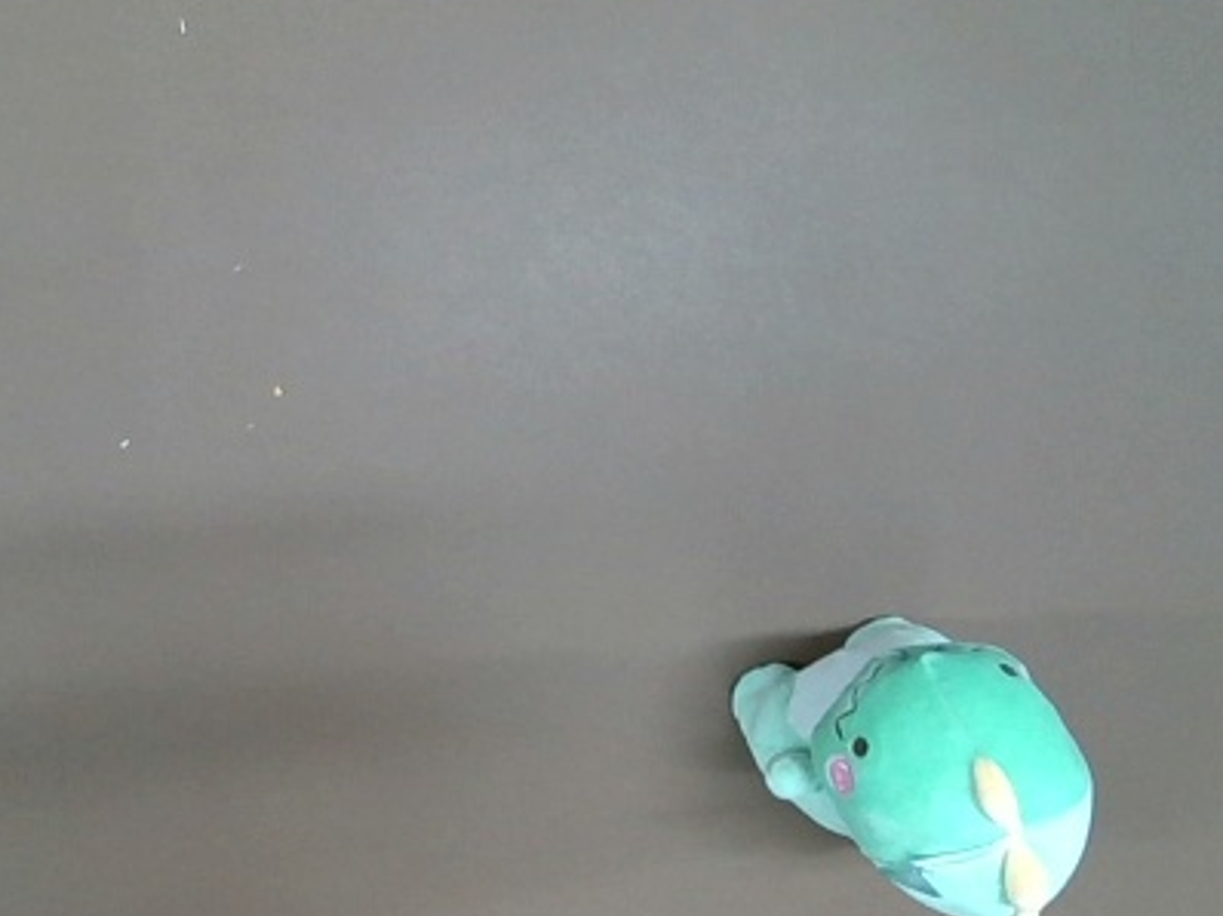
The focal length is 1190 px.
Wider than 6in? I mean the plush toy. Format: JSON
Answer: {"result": false}
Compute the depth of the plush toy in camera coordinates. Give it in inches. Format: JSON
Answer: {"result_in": 18.2}
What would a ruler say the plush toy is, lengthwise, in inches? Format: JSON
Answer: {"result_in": 6.0}
